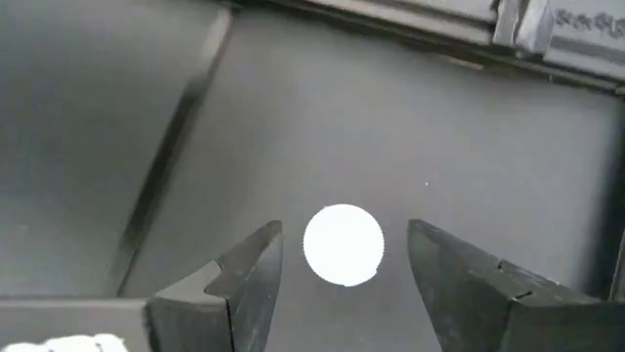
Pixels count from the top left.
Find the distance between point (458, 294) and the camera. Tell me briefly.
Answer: About 7.4 cm from the camera.
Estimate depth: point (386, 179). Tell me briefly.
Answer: 17.5 cm.
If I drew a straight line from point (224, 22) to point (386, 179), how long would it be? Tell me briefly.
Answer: approx 14.6 cm
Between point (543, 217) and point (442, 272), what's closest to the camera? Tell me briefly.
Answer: Looks like point (442, 272).
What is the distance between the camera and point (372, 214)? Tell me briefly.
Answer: Looks like 17.2 cm.
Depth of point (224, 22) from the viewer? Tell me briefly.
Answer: About 20.6 cm from the camera.
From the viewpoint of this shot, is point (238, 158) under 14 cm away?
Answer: no
